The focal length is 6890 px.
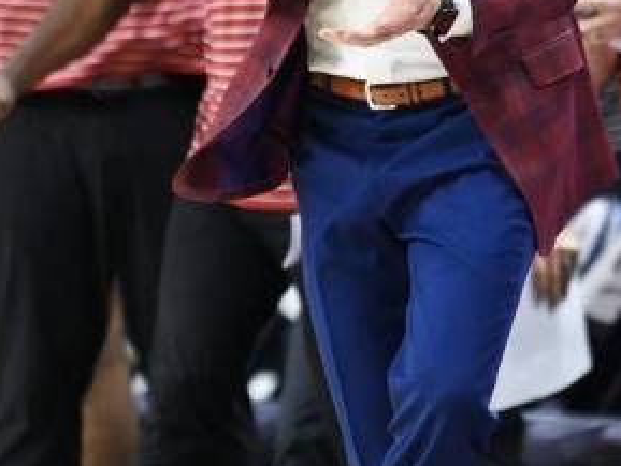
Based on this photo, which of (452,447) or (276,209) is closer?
(452,447)

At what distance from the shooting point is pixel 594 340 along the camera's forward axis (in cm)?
1813

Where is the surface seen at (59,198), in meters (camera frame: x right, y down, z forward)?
(-0.55, -0.08, 15.11)

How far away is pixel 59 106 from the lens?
1522 cm

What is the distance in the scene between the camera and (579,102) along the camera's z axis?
1242 cm

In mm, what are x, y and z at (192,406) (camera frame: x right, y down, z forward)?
(-249, 366, 14505)

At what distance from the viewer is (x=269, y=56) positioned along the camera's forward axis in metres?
12.4

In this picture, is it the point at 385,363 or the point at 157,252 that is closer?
the point at 385,363

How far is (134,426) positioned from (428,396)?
14.2 feet

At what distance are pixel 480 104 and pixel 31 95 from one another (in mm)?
3353

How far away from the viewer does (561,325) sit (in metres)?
15.1

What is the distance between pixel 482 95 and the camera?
12066 millimetres

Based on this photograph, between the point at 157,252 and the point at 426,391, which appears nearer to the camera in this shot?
the point at 426,391

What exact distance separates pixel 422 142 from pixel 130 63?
2.99m

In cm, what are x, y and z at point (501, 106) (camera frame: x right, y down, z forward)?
(33, -22, 1208)

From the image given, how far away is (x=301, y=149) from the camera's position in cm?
1261

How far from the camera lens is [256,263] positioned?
47.8 feet

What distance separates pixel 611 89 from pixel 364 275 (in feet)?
17.1

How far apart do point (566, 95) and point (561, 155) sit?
0.13m

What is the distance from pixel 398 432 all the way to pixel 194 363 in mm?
2529

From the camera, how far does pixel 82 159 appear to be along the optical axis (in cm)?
1516
